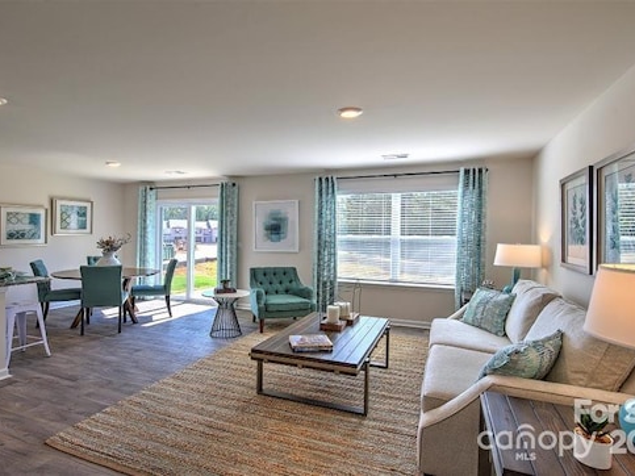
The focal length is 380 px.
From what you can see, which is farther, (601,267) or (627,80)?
(627,80)

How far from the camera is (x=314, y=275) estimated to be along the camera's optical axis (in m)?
5.72

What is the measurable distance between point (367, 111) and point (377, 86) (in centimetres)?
50

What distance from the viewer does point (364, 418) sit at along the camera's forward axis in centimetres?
272

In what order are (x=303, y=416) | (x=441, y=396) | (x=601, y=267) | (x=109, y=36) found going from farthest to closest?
(x=303, y=416) > (x=441, y=396) > (x=109, y=36) > (x=601, y=267)

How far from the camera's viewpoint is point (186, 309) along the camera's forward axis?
20.3 feet

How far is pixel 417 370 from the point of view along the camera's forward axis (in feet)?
12.2

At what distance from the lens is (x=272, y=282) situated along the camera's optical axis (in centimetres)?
545

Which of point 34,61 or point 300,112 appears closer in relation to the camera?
point 34,61

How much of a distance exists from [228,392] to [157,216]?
4.82 m

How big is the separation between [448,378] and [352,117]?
2.01 m

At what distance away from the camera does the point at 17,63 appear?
2.00m

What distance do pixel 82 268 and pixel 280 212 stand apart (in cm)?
288

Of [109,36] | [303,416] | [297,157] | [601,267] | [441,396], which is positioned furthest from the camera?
[297,157]

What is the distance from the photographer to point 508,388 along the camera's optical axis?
190cm

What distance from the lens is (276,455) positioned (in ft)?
7.33

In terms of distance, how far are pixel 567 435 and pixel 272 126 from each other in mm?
2829

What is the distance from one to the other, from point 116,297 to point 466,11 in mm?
4754

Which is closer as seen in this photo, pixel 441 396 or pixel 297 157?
pixel 441 396

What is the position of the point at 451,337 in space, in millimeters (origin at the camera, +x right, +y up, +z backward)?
(1094, -818, -3242)

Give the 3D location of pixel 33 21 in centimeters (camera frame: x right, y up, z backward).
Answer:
(-126, 96, -160)

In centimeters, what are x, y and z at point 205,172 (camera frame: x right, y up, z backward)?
(-178, 103, -592)

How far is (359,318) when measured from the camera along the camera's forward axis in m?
3.87
